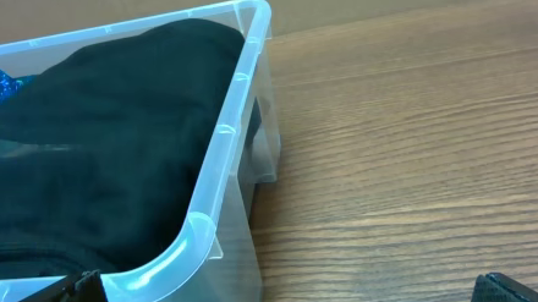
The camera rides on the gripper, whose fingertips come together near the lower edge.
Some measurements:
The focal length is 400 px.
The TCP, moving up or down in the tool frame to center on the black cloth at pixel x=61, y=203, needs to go 0.035 m down.
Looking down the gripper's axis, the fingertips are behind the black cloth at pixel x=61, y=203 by 0.093 m.
